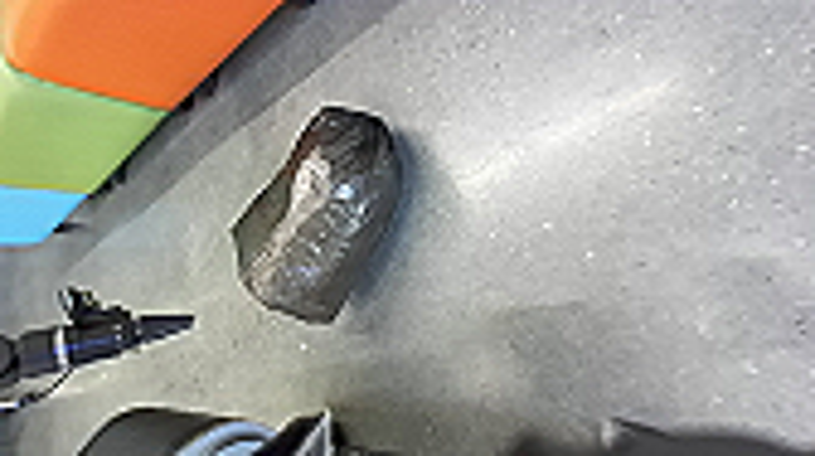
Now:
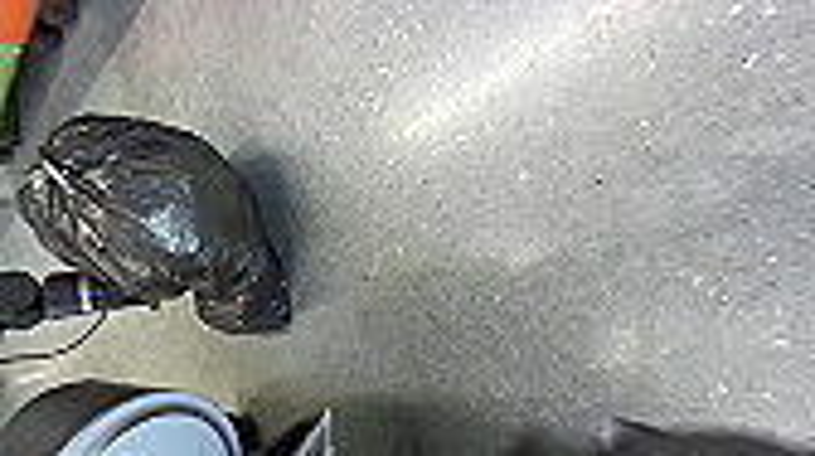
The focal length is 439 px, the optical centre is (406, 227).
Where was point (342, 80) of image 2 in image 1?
[457, 175]
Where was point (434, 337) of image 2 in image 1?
[515, 360]
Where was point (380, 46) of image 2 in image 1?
[490, 158]
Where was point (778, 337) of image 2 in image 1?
[749, 365]
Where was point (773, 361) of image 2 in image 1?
[746, 380]
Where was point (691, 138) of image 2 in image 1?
[698, 243]
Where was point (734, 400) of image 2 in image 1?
[723, 404]
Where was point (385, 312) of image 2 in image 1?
[476, 341]
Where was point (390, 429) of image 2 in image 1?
[472, 430]
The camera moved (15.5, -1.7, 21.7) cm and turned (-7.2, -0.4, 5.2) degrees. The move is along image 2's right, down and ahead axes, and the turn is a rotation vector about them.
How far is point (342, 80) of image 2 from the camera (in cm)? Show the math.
Same point in image 1: (457, 175)
Lens distortion: small
Without the rotation = (457, 175) rotated by (7.2, 0.4, -5.2) degrees = (454, 113)
Shift in x = 454 − 342 = 112 px
Pixels from centre = 454 − 406 = 48 px
Depth = (focal length × move right − pixels from centre × move ahead) / shift = (439 × 15.5 − 48 × 21.7) / 112 = (6804.5 − 1041.6) / 112 = 5762.9 / 112 = 51.5 cm
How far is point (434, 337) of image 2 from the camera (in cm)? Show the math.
Same point in image 1: (515, 360)
Lens distortion: small
Without the rotation = (515, 360) rotated by (7.2, 0.4, -5.2) degrees = (524, 292)
Shift in x = 524 − 434 = 90 px
Pixels from centre = 524 − 406 = 118 px
Depth = (focal length × move right − pixels from centre × move ahead) / shift = (439 × 15.5 − 118 × 21.7) / 90 = (6804.5 − 2560.6) / 90 = 4243.9 / 90 = 47.2 cm
